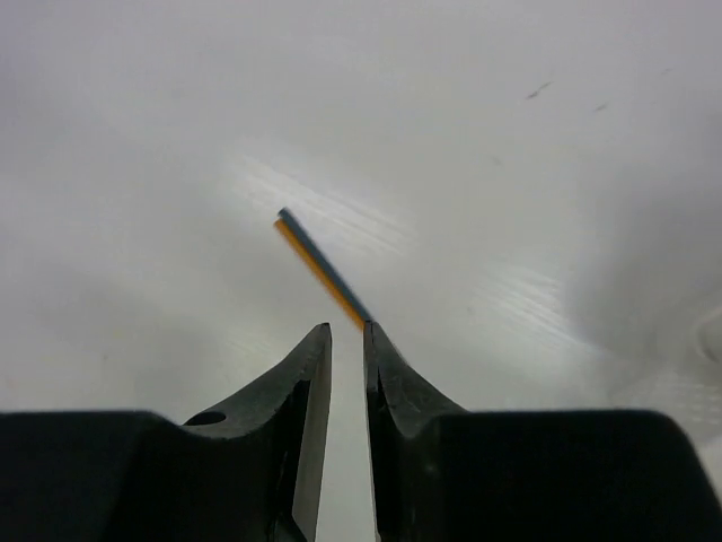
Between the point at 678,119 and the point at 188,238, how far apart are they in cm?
35.5

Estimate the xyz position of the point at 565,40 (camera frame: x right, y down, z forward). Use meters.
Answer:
(0.140, -0.162, 0.305)

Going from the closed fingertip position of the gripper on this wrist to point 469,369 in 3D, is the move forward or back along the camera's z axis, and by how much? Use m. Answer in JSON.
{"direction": "forward", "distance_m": 0.158}

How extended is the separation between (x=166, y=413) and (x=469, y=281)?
250 millimetres

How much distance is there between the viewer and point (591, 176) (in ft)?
0.980

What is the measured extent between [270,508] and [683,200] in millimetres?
328

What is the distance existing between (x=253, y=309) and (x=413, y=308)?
0.119 meters

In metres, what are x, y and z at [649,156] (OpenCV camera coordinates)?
(0.190, -0.078, 0.293)

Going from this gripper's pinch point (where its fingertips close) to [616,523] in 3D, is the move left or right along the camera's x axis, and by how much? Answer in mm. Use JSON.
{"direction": "right", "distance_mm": 22}

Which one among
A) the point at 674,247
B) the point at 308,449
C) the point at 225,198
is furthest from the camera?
the point at 225,198

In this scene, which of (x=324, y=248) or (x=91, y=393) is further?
(x=91, y=393)

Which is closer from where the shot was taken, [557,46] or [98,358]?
[557,46]

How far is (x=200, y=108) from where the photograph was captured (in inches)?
13.65

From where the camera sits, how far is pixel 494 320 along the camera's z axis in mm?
305

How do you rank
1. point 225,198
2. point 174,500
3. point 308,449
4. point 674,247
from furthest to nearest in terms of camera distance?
point 225,198 → point 674,247 → point 308,449 → point 174,500

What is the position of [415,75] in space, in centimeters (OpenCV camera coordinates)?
(3.8, -14.4, 32.0)

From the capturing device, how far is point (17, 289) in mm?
366

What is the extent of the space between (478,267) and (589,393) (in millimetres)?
111

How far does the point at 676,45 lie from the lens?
0.293m

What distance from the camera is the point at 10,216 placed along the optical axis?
14.59 inches

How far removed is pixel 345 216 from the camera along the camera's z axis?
32.5 centimetres

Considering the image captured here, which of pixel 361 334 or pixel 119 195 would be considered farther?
pixel 119 195

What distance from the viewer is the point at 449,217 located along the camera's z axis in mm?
313

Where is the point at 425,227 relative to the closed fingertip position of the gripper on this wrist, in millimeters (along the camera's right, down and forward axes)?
(49, -52, 166)

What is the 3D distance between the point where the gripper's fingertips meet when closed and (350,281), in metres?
0.174

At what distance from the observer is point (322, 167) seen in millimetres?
329

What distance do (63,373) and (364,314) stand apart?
0.827 ft
